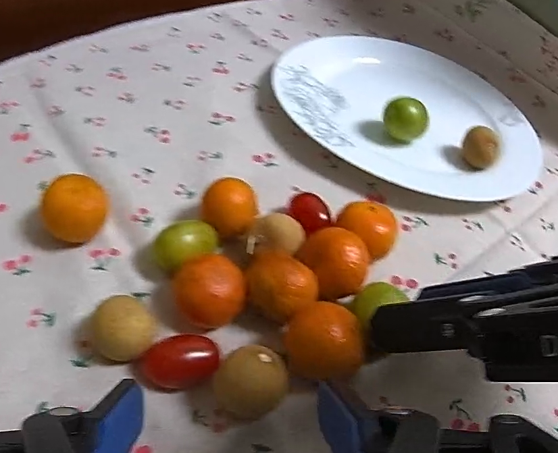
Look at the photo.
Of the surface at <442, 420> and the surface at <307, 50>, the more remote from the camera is the surface at <307, 50>.
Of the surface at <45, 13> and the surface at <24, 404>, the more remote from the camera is the surface at <45, 13>.
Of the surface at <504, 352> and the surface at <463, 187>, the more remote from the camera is the surface at <463, 187>.
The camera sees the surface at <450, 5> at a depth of 43.7 cm.
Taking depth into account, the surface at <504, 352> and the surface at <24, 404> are 17.5 cm apart.
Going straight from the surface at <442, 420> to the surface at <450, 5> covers 39.3 cm.
